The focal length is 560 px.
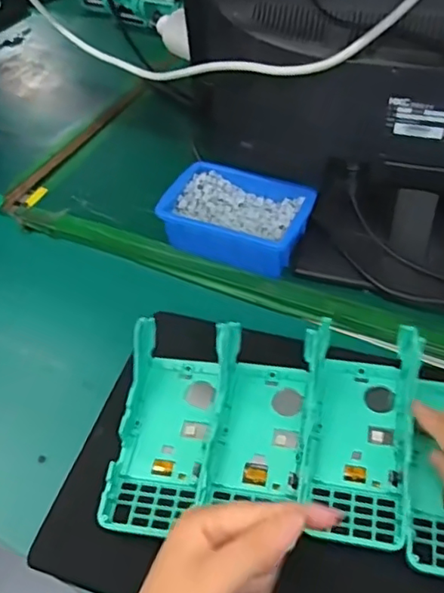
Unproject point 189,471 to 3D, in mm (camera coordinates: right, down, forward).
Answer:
(-25, 138, 449)

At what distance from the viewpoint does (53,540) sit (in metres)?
0.44

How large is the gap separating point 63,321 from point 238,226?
340mm

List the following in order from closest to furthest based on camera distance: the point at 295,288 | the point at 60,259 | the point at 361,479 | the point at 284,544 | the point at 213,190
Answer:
the point at 284,544 < the point at 361,479 < the point at 295,288 < the point at 213,190 < the point at 60,259

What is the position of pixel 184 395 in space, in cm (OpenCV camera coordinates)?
(-3.3, 8.6, 49.7)

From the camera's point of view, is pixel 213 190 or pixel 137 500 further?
pixel 213 190

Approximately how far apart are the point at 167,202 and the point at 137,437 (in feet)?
0.82

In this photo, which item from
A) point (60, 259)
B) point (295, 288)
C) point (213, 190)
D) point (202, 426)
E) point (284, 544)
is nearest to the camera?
point (284, 544)

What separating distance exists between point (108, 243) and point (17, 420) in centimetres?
37.7

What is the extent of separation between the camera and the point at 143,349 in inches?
19.58

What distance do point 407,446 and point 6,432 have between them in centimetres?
62.8

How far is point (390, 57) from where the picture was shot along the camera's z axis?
18.21 inches

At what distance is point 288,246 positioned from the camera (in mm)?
566

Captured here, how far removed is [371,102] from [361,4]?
7.8 cm

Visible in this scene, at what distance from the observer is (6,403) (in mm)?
836

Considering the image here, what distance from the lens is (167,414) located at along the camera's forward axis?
0.48 m

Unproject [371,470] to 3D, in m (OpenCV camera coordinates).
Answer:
(0.115, 0.134, 0.436)

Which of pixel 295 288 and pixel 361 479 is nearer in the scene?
pixel 361 479

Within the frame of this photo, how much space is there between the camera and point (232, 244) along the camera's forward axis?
1.912 feet

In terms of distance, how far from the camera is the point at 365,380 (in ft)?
1.60

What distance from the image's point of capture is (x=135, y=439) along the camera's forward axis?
0.47m

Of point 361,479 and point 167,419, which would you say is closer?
point 361,479

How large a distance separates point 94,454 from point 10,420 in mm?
424
